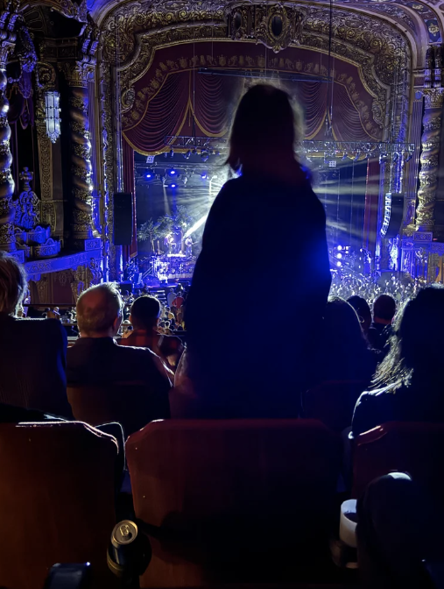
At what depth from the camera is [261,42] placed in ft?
30.0

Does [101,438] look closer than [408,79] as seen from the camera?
Yes

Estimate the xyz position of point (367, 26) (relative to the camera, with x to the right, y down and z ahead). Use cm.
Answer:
(303, -558, 1020)

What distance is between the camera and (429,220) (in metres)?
10.4

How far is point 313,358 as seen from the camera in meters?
1.65

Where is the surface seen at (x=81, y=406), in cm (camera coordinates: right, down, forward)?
(-62, 49, 237)

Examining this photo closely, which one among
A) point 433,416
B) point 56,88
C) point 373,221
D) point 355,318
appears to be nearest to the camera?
point 433,416

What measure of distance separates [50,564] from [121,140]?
972 cm

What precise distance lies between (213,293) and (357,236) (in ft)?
39.7

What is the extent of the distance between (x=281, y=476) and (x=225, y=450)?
18 cm

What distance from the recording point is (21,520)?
1.52 meters

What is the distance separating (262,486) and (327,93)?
35.3 ft

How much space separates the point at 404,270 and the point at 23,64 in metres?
8.22

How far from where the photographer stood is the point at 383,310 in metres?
4.32

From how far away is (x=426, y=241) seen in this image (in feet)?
34.2

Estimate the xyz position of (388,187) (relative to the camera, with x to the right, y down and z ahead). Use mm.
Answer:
(3872, -2496, 11579)

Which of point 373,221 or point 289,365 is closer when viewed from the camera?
point 289,365

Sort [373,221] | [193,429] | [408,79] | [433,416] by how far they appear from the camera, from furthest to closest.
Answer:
[373,221], [408,79], [433,416], [193,429]

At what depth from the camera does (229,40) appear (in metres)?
10.3

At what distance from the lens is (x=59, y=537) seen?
1.54m

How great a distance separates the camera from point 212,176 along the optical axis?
1333cm

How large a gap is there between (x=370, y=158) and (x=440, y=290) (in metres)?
10.6

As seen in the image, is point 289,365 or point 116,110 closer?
point 289,365
